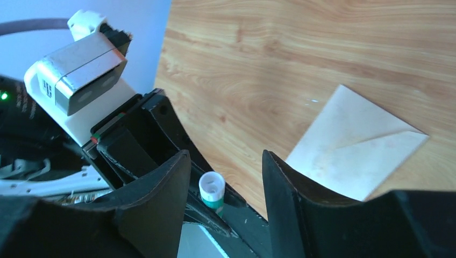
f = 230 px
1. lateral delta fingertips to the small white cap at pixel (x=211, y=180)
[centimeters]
0.5 to the left
